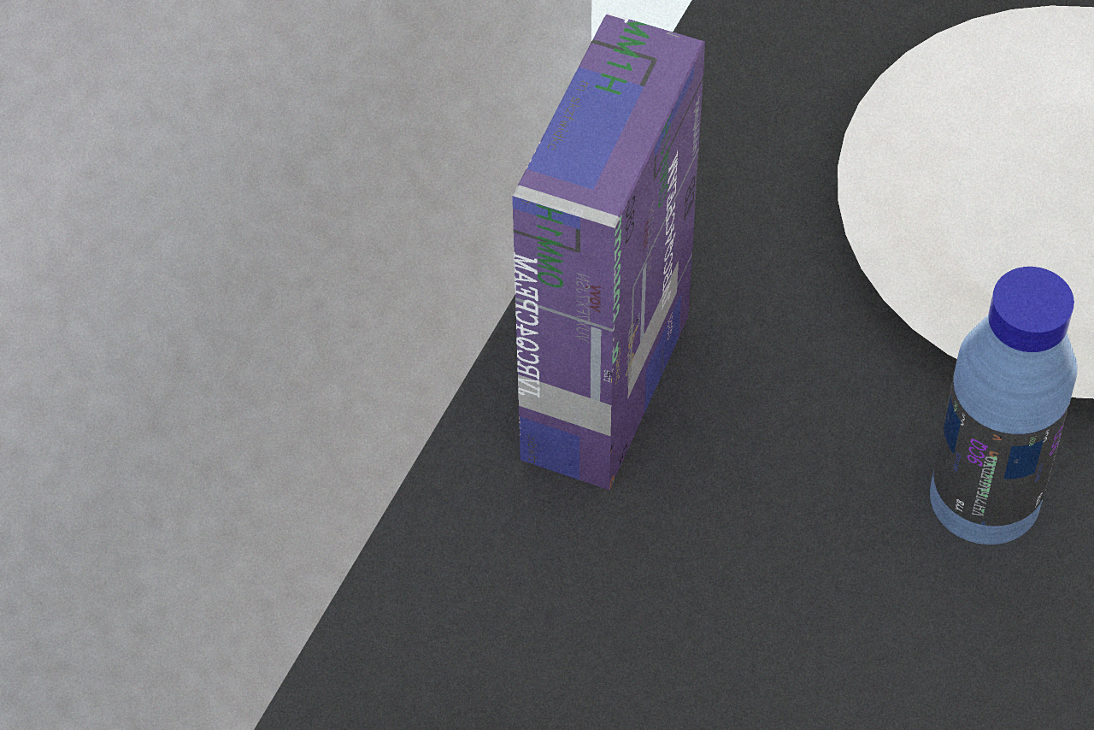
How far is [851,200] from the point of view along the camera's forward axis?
46.55 inches

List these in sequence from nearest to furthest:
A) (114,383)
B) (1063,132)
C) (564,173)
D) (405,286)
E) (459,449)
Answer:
(564,173) → (459,449) → (1063,132) → (114,383) → (405,286)

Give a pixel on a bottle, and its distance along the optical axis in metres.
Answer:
[1006, 410], 1.024 metres

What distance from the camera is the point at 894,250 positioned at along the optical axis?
117.2 cm

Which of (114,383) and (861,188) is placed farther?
(114,383)

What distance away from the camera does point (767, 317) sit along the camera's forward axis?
1169 mm

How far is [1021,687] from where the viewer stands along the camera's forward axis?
1069 millimetres

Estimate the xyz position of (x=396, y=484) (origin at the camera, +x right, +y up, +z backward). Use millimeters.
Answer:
(-107, -85, -1925)

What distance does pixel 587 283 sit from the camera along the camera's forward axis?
1005 mm

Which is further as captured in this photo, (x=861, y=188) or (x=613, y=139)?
(x=861, y=188)

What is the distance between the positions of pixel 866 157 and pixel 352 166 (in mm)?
482

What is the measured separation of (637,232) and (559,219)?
0.04m

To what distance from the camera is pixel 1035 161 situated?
1210mm

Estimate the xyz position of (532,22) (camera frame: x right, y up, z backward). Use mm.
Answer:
(-10, 231, -1823)

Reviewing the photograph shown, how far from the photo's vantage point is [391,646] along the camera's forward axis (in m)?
1.08

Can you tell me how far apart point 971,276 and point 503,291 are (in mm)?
851

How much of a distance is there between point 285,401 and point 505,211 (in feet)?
1.10

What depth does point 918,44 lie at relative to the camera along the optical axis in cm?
123.0
